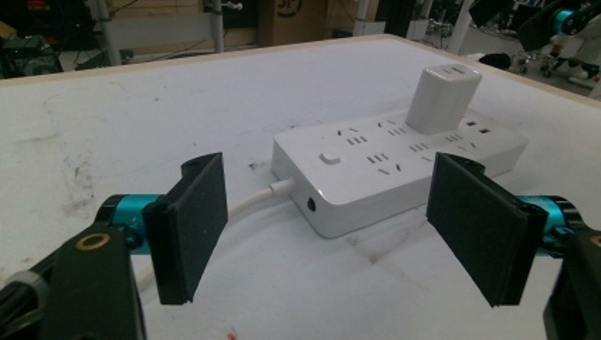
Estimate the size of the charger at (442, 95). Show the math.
True size ≈ 6.1 cm
Opposite edges: (424, 133), (457, 64)
Size in the image = √((457 - 424)² + (133 - 64)²) = 76 px
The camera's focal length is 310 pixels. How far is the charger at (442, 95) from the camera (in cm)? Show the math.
Distance = focal length · true size / size in the image = 310 · 6.1 / 76 = 24.9 cm
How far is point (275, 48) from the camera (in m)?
0.511
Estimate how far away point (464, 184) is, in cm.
8.9
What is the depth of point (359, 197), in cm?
18.6
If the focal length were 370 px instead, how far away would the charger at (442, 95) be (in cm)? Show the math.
Distance = focal length · true size / size in the image = 370 · 6.1 / 76 = 29.7 cm
